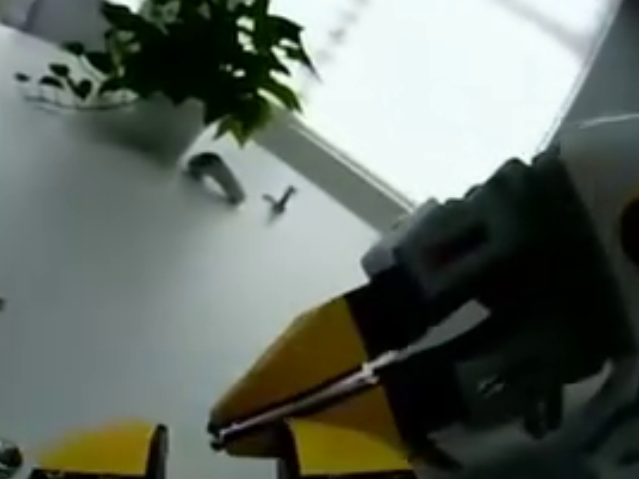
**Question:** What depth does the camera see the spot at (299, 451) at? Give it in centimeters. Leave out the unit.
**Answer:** 9.8

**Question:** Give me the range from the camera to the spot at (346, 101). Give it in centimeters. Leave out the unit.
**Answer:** 254.3

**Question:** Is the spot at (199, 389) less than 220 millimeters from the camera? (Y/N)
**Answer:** N

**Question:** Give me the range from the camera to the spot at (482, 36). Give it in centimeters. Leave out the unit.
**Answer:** 237.0

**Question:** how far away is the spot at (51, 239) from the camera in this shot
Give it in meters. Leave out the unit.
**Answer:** 0.387

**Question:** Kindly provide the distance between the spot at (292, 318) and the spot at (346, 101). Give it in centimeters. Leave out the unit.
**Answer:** 210.5

